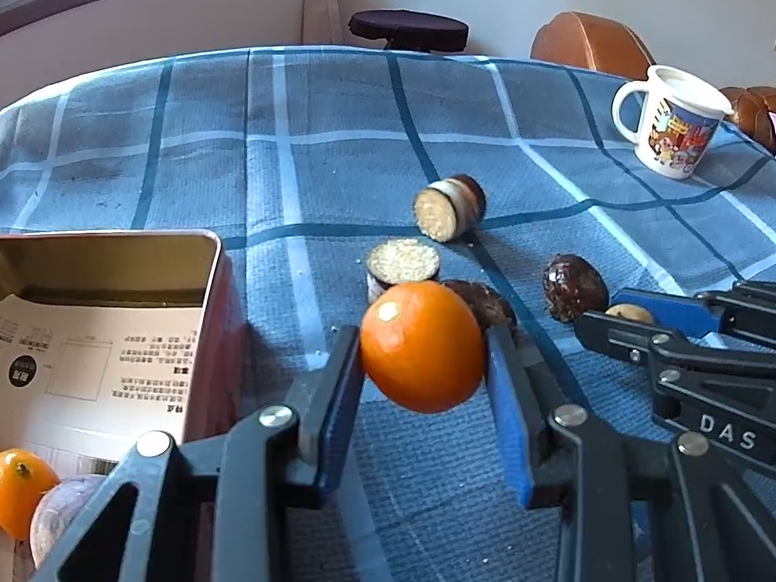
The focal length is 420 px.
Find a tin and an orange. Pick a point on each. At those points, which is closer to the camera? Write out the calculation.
Tin: pixel (95, 256), depth ≈ 14.9 cm
Orange: pixel (422, 345), depth ≈ 10.2 cm
Comparison: 10.2 < 14.9
Closer to the camera: orange
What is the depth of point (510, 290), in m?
0.221
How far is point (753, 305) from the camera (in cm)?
13.8
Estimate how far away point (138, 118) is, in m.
0.269
